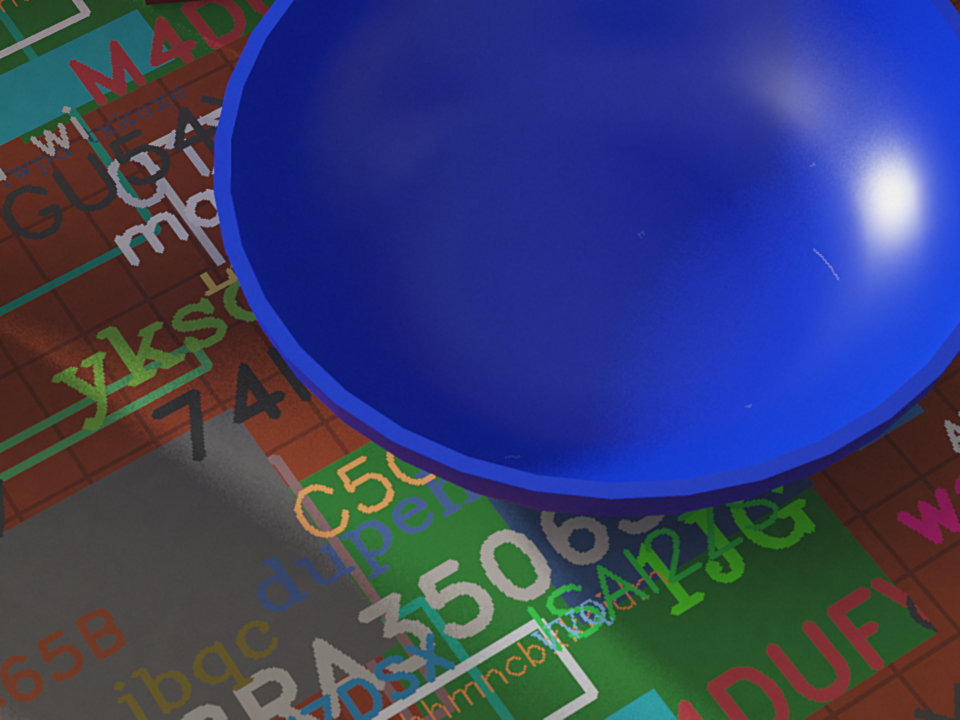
Report the depth value at the bowl at pixel (602,233).
Roughly 0.450 m.
Determine whether the spot at (288,453) is positioned at a distance of less than 0.9 m from the camera. Reply YES or NO.
YES.
I'd like to know the distance between the bowl at pixel (602,233) and the spot at (669,602).
Roughly 0.078 m.
how far away is the spot at (743,34) from the camera in this shot
Roughly 0.463 m.
What's the straight distance from the spot at (751,139) over to the spot at (288,453)?
Roughly 0.113 m.
Could you estimate how far the spot at (666,415) is from the camera?
Roughly 0.427 m.
Length of the straight line joining the spot at (666,415) and the spot at (743,34)?
Roughly 0.085 m.
